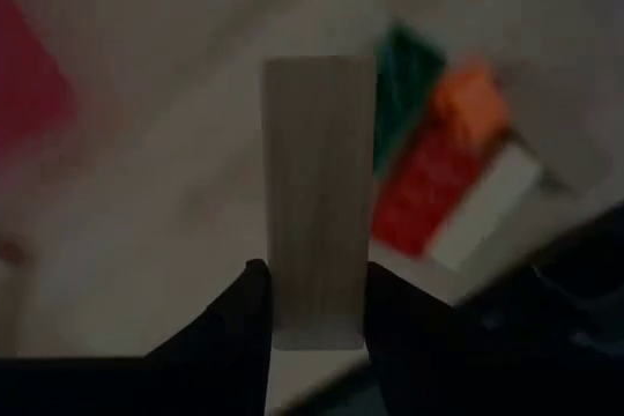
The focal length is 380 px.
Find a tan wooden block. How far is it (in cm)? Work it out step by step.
Pixel: (316, 185)
Endpoints: (318, 57), (318, 350)
Span in pixels = 350 - 57 = 293 px
True span ≈ 7.2 cm
Depth = focal length · true span / span in pixels = 380 · 7.2 / 293 = 9.3 cm
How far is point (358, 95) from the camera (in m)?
0.081
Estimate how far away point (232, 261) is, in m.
0.226
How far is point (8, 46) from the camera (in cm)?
19.8
